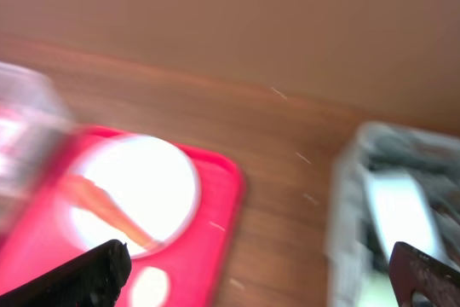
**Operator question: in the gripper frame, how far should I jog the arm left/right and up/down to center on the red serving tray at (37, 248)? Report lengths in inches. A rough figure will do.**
left: 12 / down: 8

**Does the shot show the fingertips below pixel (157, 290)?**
no

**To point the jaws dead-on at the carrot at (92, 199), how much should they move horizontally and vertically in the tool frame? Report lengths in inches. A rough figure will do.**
left: 9 / down: 6

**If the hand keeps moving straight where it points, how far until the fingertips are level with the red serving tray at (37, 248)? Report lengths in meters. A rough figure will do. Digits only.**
0.21

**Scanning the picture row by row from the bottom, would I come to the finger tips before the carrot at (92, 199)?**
yes

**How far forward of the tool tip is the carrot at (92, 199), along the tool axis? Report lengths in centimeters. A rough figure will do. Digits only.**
24

